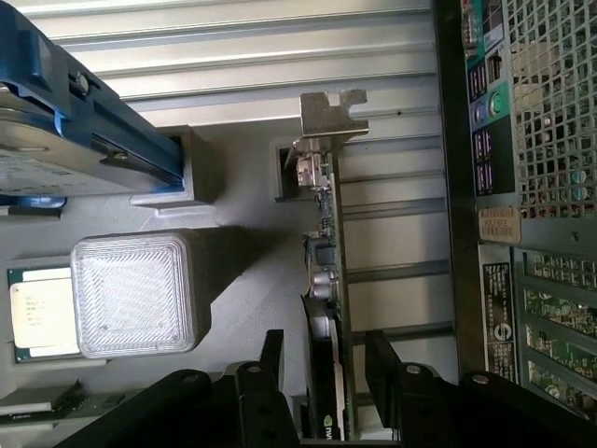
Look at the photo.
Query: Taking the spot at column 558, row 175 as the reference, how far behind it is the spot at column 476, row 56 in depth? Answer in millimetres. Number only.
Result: 52
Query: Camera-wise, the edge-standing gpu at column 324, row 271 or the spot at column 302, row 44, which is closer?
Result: edge-standing gpu at column 324, row 271
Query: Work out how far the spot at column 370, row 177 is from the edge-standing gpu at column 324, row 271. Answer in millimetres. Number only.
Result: 96
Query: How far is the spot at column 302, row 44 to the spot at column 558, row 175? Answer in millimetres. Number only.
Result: 160
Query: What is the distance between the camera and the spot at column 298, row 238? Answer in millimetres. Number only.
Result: 225
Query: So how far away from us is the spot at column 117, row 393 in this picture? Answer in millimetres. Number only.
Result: 218
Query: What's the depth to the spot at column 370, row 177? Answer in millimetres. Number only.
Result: 228
